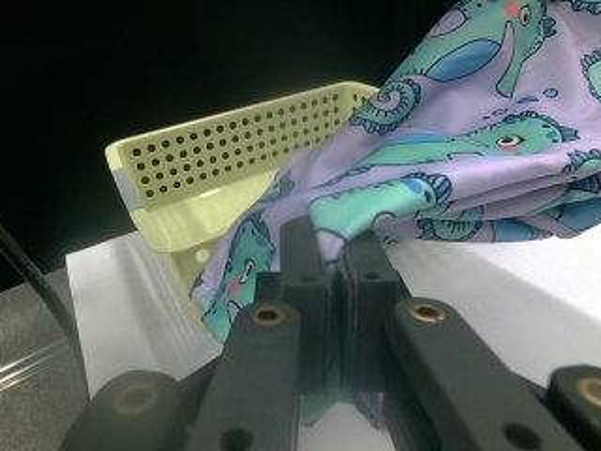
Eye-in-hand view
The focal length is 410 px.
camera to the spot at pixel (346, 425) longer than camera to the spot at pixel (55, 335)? Nope.
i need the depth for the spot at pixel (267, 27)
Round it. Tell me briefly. The camera is 113 cm from the spot at pixel (267, 27).
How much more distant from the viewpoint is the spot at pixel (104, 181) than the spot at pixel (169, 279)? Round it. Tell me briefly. 81 cm behind.
